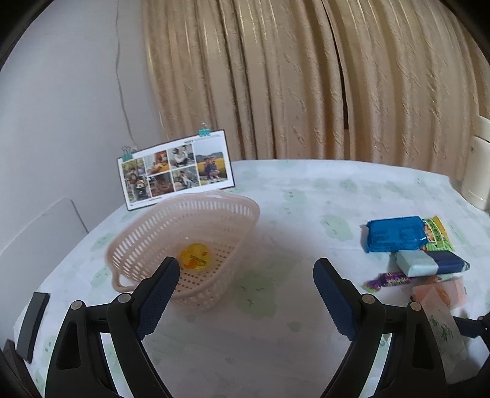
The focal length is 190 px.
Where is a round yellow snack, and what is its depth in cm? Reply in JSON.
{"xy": [195, 256], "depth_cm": 22.3}
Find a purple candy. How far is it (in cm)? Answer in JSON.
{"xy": [389, 279], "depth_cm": 15.7}
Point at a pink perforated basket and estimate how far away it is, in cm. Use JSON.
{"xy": [214, 211], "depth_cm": 26.7}
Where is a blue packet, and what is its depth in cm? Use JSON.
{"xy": [394, 234], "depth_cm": 19.3}
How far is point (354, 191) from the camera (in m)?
0.357
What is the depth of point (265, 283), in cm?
20.8
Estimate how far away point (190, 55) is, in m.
0.720
